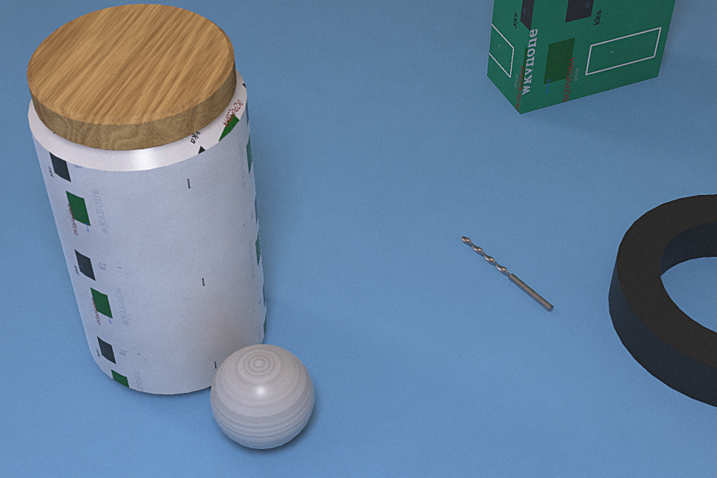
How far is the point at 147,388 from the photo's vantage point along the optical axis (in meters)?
0.469

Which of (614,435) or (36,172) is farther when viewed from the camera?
(36,172)

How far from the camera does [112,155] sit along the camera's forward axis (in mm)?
382

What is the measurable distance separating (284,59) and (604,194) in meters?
0.213

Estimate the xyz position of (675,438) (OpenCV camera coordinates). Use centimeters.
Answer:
(13.4, 8.4, 46.0)

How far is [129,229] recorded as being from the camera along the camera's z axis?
1.319ft

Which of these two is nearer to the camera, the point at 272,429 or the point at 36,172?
the point at 272,429

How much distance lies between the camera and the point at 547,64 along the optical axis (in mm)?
602

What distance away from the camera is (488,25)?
0.686 m

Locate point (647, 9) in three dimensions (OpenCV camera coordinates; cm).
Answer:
(16.0, -12.7, 60.4)

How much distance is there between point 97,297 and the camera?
1.434ft

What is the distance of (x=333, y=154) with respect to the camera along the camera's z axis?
1.952 ft

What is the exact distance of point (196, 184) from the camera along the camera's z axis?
1.302ft

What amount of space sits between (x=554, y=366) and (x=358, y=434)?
9.5cm

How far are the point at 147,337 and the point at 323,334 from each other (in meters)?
0.091

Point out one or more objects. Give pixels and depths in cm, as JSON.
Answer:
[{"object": "ball", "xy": [262, 396], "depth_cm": 42.9}]

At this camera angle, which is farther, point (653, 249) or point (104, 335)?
point (653, 249)

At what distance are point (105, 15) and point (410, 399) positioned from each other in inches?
8.06
